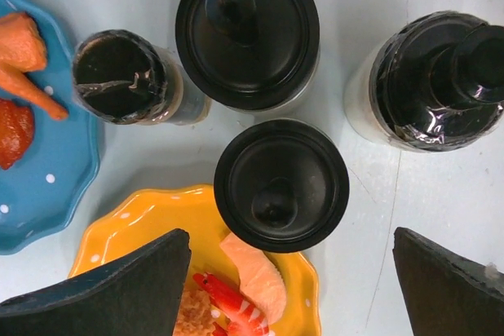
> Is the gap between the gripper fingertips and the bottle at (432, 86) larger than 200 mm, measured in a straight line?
no
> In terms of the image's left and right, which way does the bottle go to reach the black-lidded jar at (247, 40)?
left
